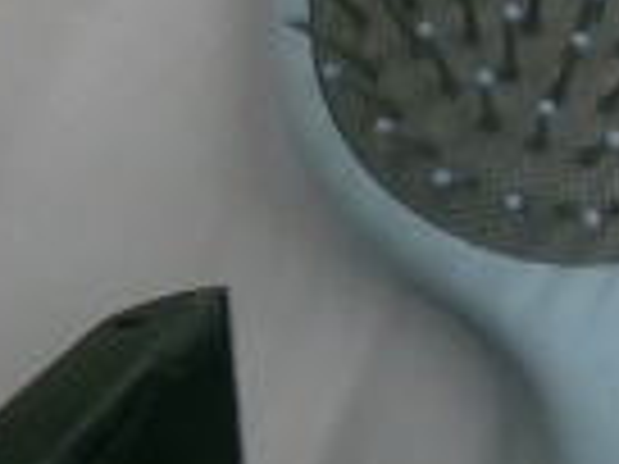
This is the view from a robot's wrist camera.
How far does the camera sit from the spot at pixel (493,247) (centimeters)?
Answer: 10.5
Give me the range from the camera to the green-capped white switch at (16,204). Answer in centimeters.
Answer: Not visible
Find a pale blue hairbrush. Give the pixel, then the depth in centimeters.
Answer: (593,75), 10.4 cm
